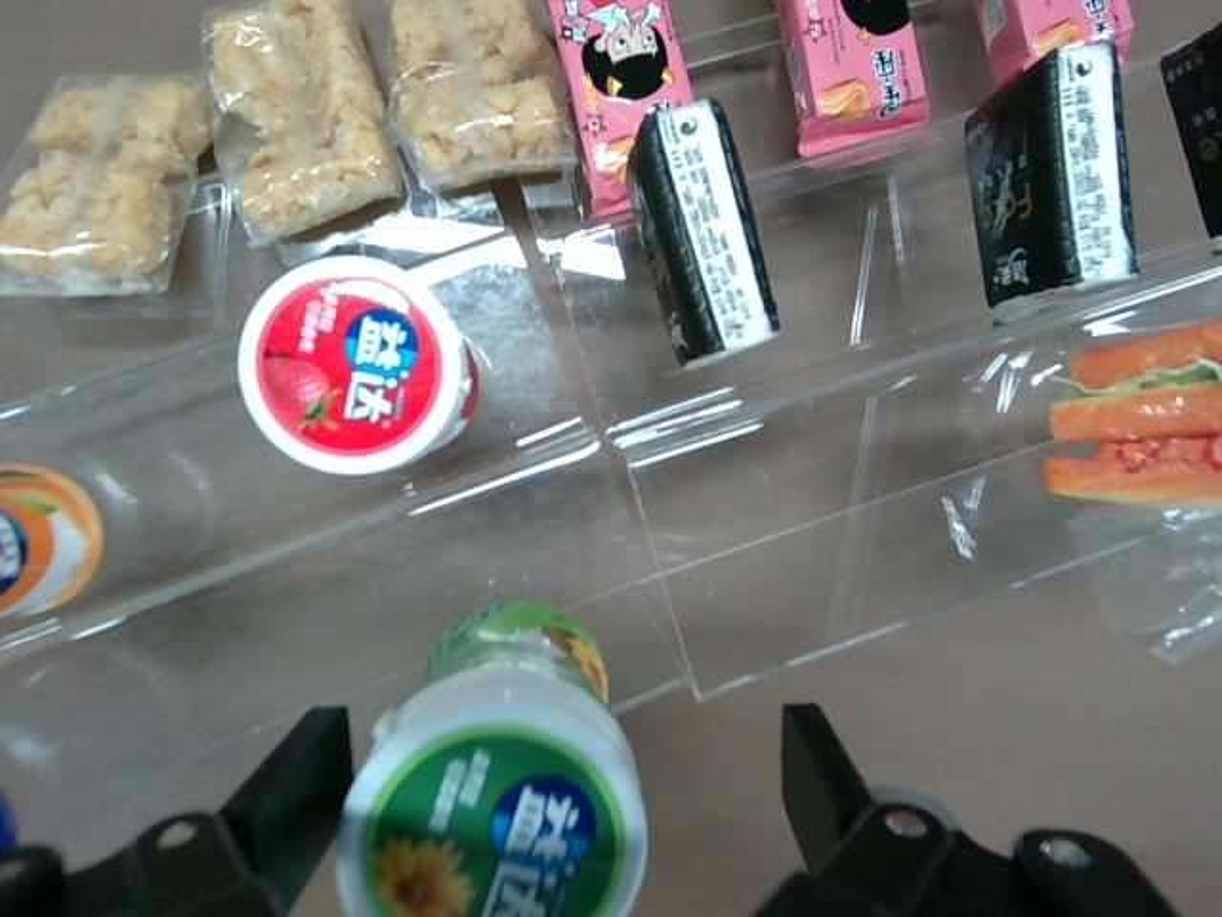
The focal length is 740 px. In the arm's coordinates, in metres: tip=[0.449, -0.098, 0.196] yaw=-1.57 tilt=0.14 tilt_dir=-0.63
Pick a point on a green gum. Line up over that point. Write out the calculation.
Green gum: pixel (491, 810)
Going straight down, the gripper lands at: (573, 712)
Offset right in the picture ≈ -0.014 m
Offset up in the picture ≈ -0.006 m
Picture right, in the arm's axes = (cos(yaw), sin(yaw)) = (cos(-1.57), sin(-1.57)) = (0.001, -1.000)
Picture up, in the arm's axes = (-sin(yaw), cos(yaw)) = (1.000, 0.001)
Move = offset right * picture right + offset up * picture up = -0.014 * (0.001, -1.000) + (-0.006) * (1.000, 0.001) = (-0.006, 0.014) m
Goal = tip + move = (0.449, -0.098) + (-0.006, 0.014) = (0.443, -0.084) m
Length of the move = sqrt((-0.006)^2 + 0.014^2) = 0.015 m
Lined up before moving (within 0.02 m)? 0.015 < 0.02, so yes
